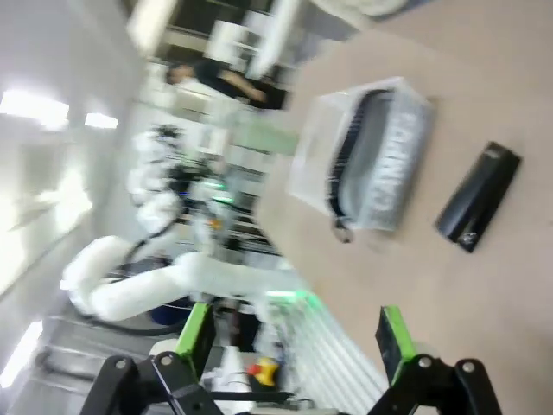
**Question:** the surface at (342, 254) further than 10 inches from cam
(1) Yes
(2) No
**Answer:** (1) Yes

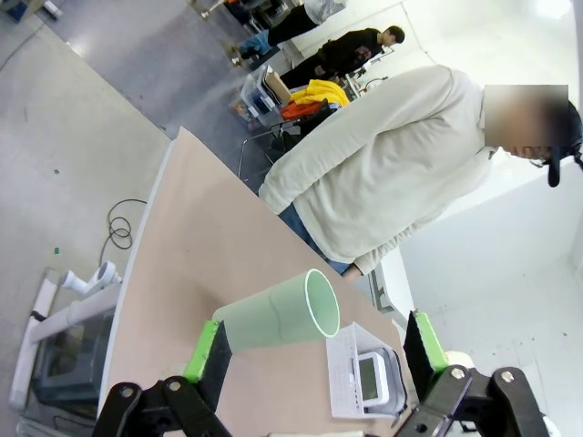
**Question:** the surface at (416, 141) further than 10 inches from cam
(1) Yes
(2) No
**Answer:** (1) Yes

